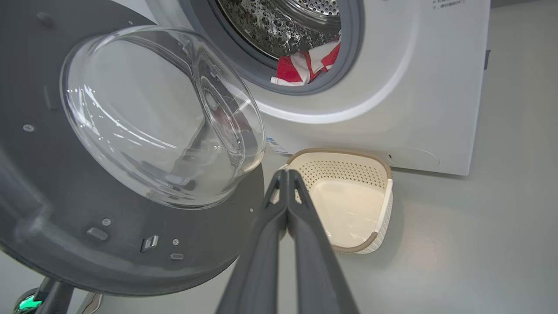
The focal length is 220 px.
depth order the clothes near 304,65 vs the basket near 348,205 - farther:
the basket
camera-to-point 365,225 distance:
21.9 inches
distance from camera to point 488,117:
21.2 inches
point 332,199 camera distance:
25.4 inches
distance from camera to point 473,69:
10.1 inches
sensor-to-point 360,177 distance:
22.1 inches
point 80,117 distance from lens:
7.2 inches
